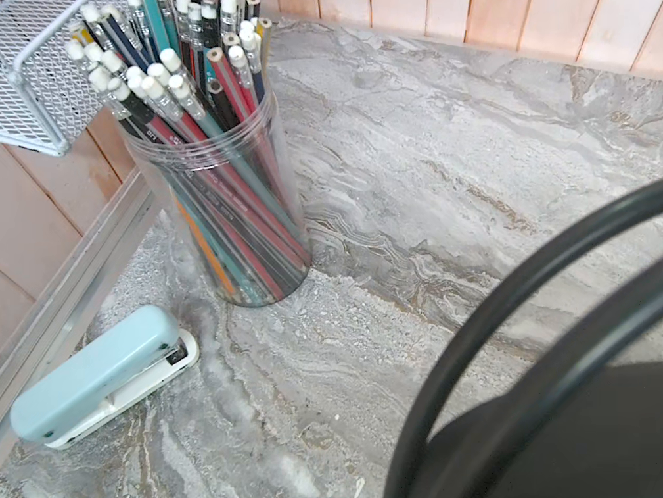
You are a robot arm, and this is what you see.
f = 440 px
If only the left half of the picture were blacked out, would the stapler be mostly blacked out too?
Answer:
yes
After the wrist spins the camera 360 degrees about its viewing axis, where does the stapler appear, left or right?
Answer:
left
